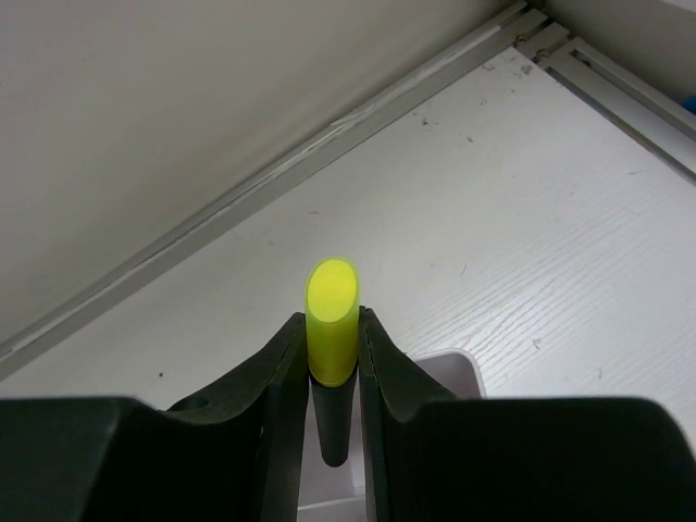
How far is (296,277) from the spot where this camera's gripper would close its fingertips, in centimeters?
21.6

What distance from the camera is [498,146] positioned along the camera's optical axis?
36.2 centimetres

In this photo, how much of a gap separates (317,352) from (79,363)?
1.149 ft

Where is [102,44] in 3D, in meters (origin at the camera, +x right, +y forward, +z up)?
(-0.153, 0.263, 0.136)

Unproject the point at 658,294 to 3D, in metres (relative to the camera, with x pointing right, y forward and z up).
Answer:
(0.208, 0.287, -0.020)

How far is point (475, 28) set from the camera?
0.432 meters

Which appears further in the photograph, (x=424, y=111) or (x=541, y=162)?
(x=424, y=111)

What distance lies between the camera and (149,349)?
1.211 feet

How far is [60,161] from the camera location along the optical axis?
0.307 meters

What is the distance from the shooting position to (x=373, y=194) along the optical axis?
37.5 centimetres

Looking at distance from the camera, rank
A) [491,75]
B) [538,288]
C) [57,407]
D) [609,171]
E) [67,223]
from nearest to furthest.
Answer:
1. [57,407]
2. [538,288]
3. [609,171]
4. [67,223]
5. [491,75]

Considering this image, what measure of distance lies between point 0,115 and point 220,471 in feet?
1.038

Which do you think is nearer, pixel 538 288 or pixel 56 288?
pixel 538 288

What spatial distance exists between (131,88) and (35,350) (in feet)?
0.897

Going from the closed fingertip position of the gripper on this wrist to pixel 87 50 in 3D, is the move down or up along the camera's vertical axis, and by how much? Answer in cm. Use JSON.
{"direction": "up", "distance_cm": 15.0}

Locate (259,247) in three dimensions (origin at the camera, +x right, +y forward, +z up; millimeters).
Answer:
(-81, 383, 15)

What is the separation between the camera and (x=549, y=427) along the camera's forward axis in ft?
0.104

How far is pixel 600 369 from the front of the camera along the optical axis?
10.92 inches

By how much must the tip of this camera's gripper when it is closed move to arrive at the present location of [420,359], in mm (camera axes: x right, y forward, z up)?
(34, 29, -20)

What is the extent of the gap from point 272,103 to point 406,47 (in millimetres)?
142

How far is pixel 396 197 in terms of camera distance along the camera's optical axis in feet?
1.206

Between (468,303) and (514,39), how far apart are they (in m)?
0.272

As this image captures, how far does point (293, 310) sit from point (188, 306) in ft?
0.326

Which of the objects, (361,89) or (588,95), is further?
(361,89)

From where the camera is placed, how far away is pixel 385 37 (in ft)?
1.250

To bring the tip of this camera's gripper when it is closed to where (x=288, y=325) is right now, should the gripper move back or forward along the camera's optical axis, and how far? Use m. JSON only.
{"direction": "back", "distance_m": 0.020}

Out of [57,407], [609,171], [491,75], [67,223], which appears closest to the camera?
[57,407]
